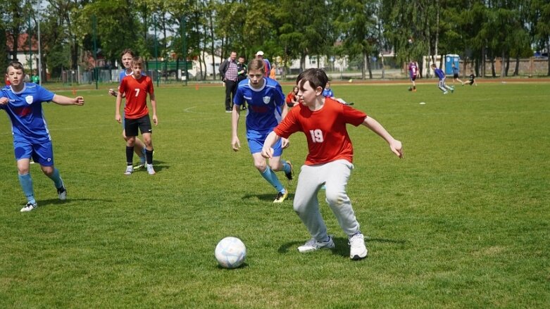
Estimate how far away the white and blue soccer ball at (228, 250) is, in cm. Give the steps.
Endpoints: (214, 252), (246, 252)
Real span ≈ 29.2 cm
Span in pixels = 246 - 214 = 32 px
Focal length ≈ 670 px
Depth = focal length × real span / span in pixels = 670 × 29.2 / 32 = 611.4 cm
